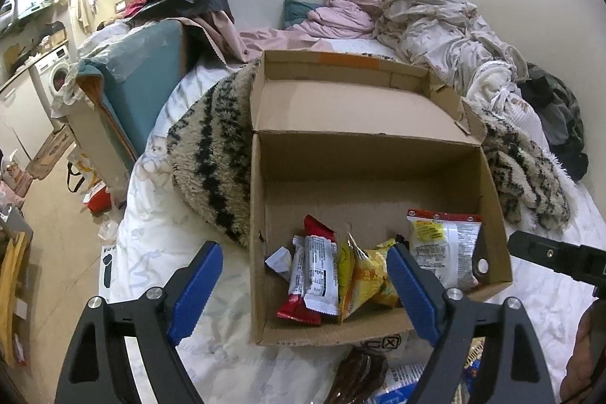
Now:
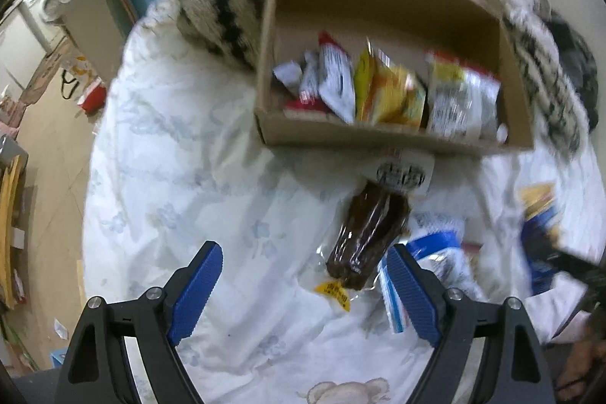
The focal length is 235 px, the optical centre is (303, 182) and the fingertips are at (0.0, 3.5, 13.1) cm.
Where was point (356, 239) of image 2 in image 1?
[342, 394]
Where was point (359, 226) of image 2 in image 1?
[345, 385]
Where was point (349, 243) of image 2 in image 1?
[337, 397]
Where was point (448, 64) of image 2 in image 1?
[428, 222]
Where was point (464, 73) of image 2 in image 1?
[444, 227]
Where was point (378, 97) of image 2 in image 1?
[357, 288]
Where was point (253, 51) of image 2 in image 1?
[245, 236]
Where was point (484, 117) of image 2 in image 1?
[461, 272]
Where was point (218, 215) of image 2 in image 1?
[231, 378]
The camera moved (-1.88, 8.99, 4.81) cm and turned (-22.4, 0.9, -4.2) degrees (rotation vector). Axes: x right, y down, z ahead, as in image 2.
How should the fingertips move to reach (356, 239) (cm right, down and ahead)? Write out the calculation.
Same point in image 1: (342, 394)
Lens distortion: too large to triangulate
Depth ≈ 17.5 cm
Right of the camera ≈ 4.1 cm
Down from the camera ≈ 4.4 cm
Offset = (right, down, depth) - fingertips = (4.1, 4.4, 17.5) - (0.0, 3.5, 13.1) = (4.1, 0.9, 4.4) cm
Would the fingertips close on that exact spot? no
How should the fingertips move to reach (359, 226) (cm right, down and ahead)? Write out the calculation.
Same point in image 1: (345, 385)
Lens distortion: too large to triangulate
Depth ≈ 18.1 cm
Right of the camera = (x - centre x) · depth / focal length = (359 - 303) · 18.1 / 235 = 4.3 cm
Down from the camera = (y - centre y) · depth / focal length = (226 - 182) · 18.1 / 235 = 3.4 cm
Offset = (right, down, depth) - fingertips = (4.3, 3.4, 18.1) - (0.0, 3.5, 13.1) = (4.3, -0.1, 5.0) cm
Would the fingertips close on that exact spot? no
